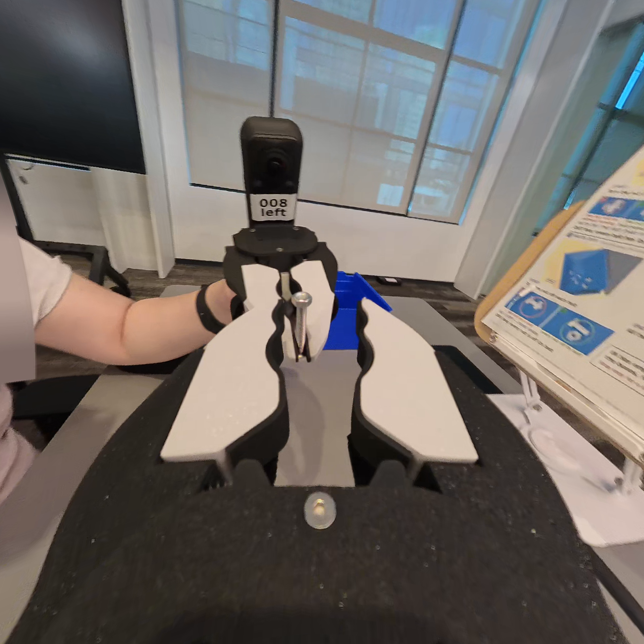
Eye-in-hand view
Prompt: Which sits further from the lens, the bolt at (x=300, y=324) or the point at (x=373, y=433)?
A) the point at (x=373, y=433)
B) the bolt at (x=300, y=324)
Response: B

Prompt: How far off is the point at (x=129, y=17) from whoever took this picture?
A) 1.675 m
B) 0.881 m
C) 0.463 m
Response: A

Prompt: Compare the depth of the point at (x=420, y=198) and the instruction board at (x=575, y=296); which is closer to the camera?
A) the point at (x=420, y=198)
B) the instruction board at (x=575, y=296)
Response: B

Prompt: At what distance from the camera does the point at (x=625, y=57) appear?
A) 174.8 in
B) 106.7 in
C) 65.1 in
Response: B

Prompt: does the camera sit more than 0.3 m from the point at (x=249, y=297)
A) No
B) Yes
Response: A

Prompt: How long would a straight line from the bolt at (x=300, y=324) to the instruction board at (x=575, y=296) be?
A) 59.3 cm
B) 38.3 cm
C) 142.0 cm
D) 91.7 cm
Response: B

